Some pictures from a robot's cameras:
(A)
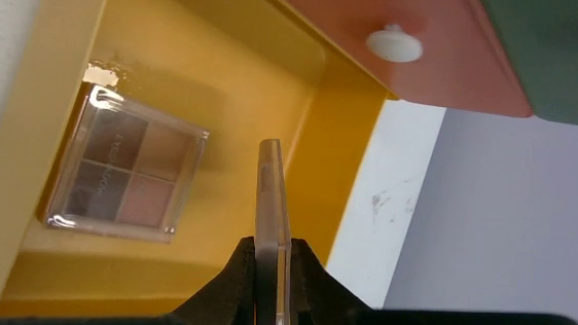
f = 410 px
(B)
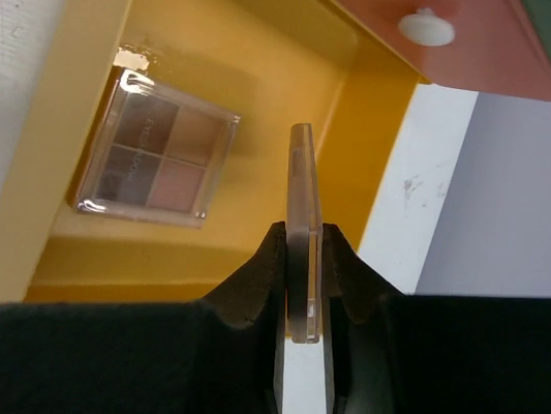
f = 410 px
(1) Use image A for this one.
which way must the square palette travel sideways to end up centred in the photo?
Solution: right
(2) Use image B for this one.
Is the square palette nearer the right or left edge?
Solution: left
